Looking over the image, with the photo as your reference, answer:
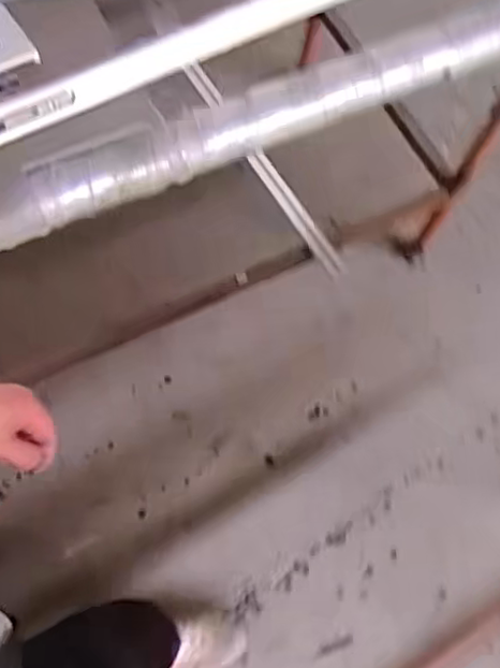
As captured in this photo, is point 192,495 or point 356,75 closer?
point 356,75

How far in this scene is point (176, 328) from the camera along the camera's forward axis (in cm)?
167.6

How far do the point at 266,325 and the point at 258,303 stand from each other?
0.189 ft

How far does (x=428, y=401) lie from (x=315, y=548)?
438 mm

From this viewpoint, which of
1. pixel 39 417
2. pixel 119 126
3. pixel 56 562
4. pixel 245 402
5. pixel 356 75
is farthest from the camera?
pixel 245 402

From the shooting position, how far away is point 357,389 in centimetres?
166.1

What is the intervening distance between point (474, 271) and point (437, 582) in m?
0.76

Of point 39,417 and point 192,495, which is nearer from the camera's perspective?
point 39,417

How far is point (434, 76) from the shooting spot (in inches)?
39.90

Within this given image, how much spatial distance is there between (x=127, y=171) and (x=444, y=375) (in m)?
1.09

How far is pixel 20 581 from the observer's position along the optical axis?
56.02 inches

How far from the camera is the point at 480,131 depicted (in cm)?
138.7

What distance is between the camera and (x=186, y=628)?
1.31 m

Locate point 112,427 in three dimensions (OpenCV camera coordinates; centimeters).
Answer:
(-30.9, 21.1, 158.5)

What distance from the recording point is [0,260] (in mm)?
1689

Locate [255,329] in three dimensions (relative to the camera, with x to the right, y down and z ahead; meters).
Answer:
(0.014, -0.011, 1.677)

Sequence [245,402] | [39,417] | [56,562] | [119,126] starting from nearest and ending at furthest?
[39,417] → [119,126] → [56,562] → [245,402]

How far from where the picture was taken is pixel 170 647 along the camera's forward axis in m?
1.29

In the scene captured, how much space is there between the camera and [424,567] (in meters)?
1.53

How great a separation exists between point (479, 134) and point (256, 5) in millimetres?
658

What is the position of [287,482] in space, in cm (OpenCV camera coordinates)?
(8.3, 33.4, 158.8)

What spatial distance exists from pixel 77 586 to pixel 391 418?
0.78 m

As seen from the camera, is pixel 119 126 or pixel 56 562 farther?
pixel 56 562
